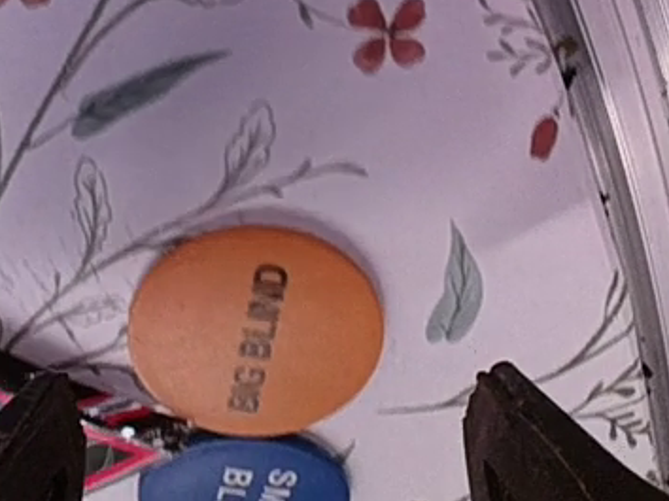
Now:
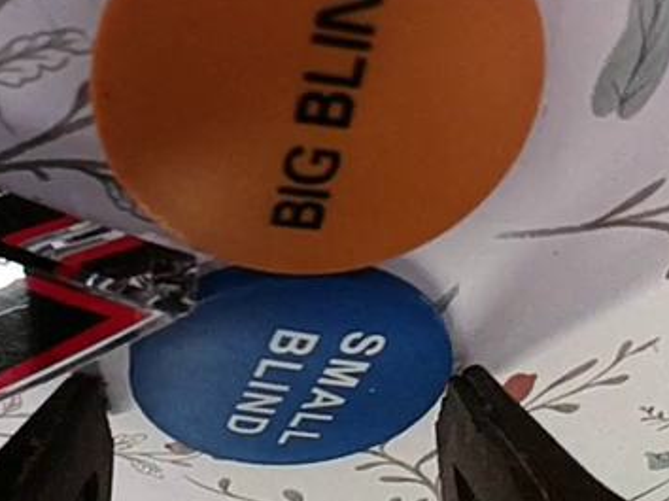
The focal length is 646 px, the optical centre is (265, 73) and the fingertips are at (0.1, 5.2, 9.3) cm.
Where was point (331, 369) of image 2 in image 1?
[266, 494]
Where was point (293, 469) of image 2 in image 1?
out of view
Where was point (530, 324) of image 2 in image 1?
[409, 468]
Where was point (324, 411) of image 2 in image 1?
out of view
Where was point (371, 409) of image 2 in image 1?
out of view
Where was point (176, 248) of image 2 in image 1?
[174, 416]
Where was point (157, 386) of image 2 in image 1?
out of view
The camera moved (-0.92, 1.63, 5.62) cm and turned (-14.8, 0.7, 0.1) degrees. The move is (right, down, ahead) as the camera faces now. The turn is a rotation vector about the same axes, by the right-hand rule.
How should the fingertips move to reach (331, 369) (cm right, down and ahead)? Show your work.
In image 1: (266, 494)
Lens distortion: too large to triangulate
Depth by eye ≈ 8.4 cm
Right of the camera ≈ 0.9 cm
Down from the camera ≈ 4.2 cm
From the fingertips = (right, down, depth) - fingertips = (0.9, 4.2, 8.4) - (0.1, 5.2, 9.3) = (0.8, -1.0, -0.9) cm
If I closed now, would that point be between the fingertips? maybe
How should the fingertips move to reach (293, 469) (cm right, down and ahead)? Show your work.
In image 1: out of view, so can't triangulate
Depth by eye ≈ 10.5 cm
Right of the camera ≈ 0.5 cm
Down from the camera ≈ 7.4 cm
From the fingertips = (right, down, depth) - fingertips = (0.5, 7.4, 10.5) - (0.1, 5.2, 9.3) = (0.4, 2.2, 1.2) cm
If I closed now, would that point be between the fingertips? no
